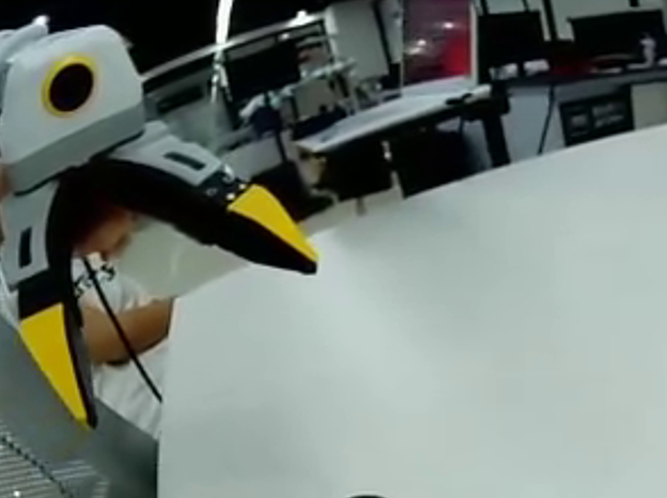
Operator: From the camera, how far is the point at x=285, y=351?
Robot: 349 mm
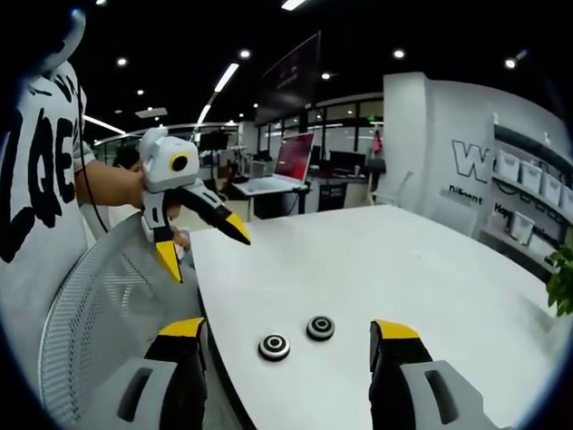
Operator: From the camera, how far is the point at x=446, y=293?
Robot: 317 mm
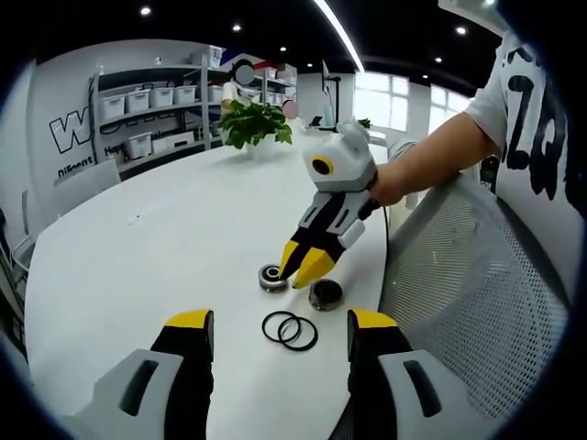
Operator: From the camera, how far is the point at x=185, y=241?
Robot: 345 mm
